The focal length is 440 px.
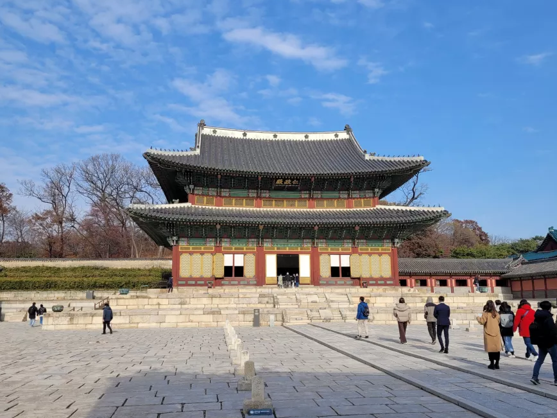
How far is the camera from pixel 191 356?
12.7 m

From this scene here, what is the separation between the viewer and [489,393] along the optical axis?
818cm

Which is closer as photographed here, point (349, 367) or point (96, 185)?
point (349, 367)

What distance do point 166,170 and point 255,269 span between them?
10.2 meters

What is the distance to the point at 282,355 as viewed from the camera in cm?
1301

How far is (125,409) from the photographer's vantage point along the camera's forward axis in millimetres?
7238

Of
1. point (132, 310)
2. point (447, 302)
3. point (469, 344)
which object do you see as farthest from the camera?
point (447, 302)

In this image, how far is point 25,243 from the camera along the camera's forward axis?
67.0m

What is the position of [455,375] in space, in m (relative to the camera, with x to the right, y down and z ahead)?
(3.94, 3.72, 9.85)

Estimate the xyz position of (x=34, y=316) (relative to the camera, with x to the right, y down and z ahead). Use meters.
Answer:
(-13.14, 5.80, 23.53)

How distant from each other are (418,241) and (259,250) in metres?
33.1

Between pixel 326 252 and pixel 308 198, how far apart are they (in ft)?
16.0

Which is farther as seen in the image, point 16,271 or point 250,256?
point 16,271

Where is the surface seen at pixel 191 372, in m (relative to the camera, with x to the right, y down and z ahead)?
(-2.05, 3.85, 10.32)

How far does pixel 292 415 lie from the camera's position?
6860 mm

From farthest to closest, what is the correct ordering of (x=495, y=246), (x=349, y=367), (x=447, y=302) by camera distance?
(x=495, y=246), (x=447, y=302), (x=349, y=367)

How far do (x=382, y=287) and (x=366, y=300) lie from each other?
5.91 m

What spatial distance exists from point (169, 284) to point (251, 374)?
26.1 meters

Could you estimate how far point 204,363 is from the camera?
453 inches

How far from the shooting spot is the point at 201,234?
3259 cm

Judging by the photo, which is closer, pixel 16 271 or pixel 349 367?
pixel 349 367

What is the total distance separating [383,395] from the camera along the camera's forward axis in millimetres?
8119

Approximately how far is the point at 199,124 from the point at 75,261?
65.2ft
